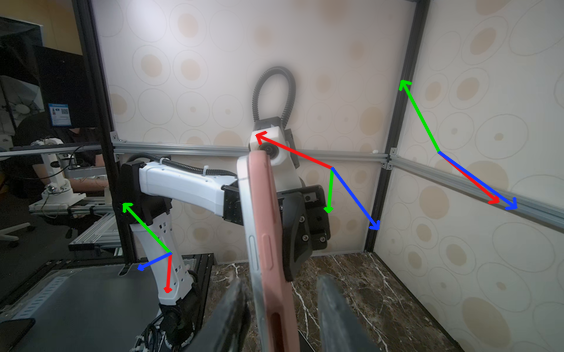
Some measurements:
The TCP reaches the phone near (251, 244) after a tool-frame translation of 16 millimeters to the left, 4 millimeters up and 21 millimeters forward.
